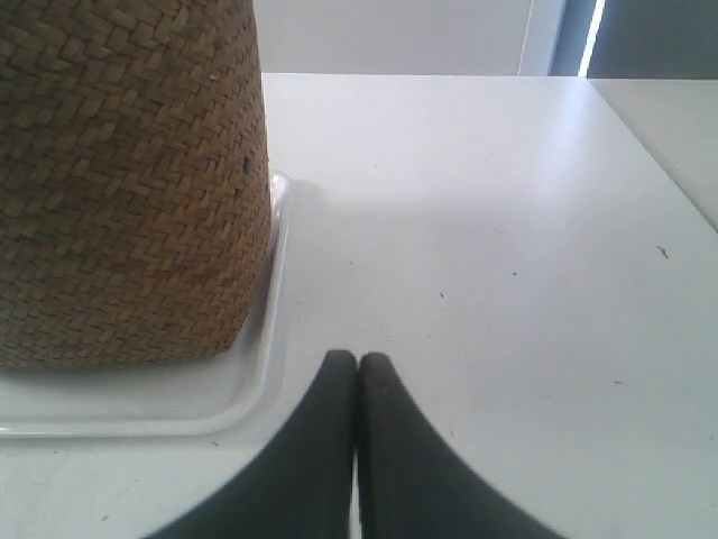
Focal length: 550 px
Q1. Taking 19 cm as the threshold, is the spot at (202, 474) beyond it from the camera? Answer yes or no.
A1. yes

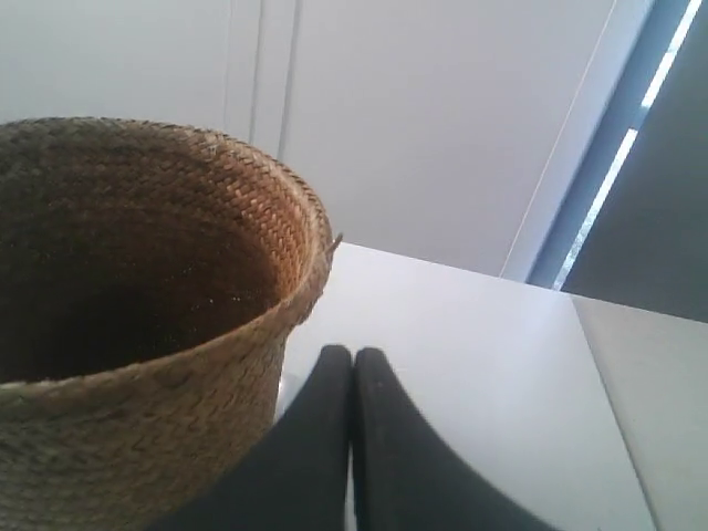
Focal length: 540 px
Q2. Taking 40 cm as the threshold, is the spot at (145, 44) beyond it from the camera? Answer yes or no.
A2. yes

